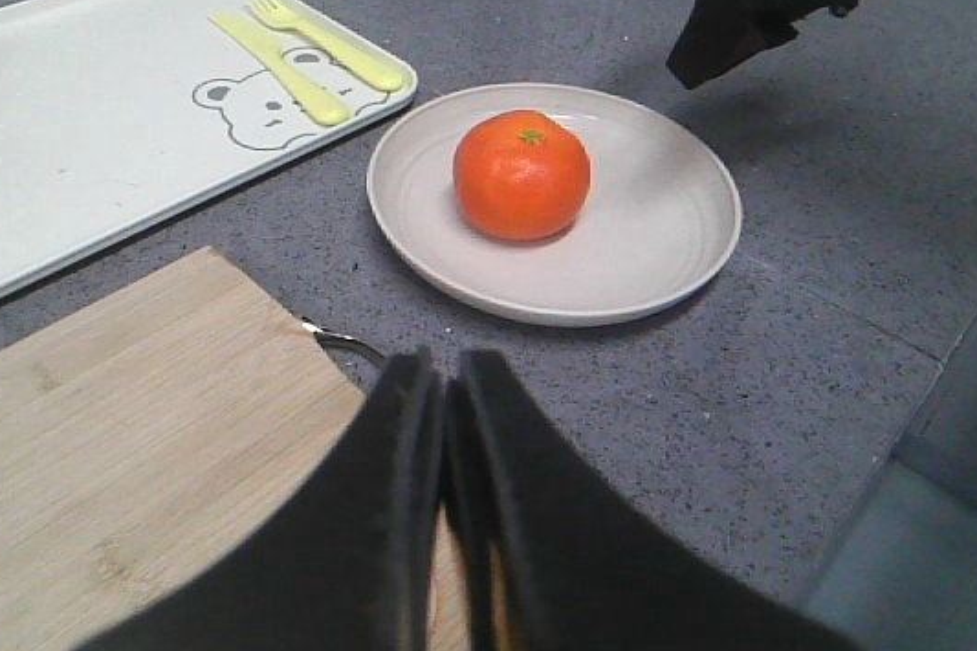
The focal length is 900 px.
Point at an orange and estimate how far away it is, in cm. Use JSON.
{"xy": [521, 167], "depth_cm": 44.7}
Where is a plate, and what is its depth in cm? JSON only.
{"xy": [655, 231], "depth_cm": 49.0}
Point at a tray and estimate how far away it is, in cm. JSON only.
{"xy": [94, 109], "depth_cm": 55.8}
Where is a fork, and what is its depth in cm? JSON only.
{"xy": [382, 76], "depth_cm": 59.2}
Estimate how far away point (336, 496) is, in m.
0.082
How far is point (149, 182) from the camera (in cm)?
50.3
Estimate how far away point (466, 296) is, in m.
0.425
